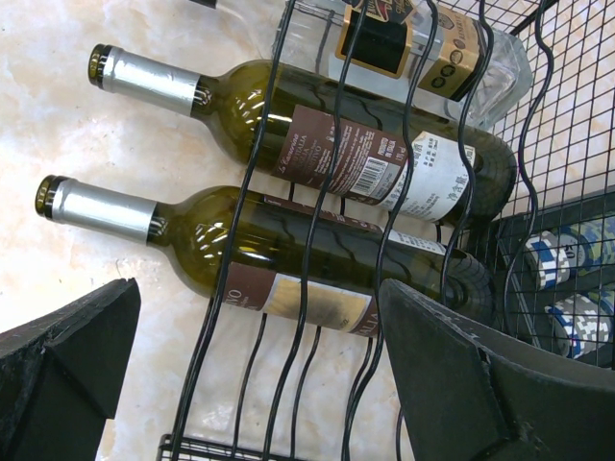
Question: If you reflected this image in a mirror held along its bottom edge, would the reflection show the labelled bottle located at <389, 52> to the right or left of the wine bottle located at <185, 228>?
a. right b. left
Answer: a. right

Question: If the brown label located at <369, 165> were pushed directly away from the wine bottle located at <185, 228>, would it move to the right or left in the image?
a. right b. left
Answer: a. right

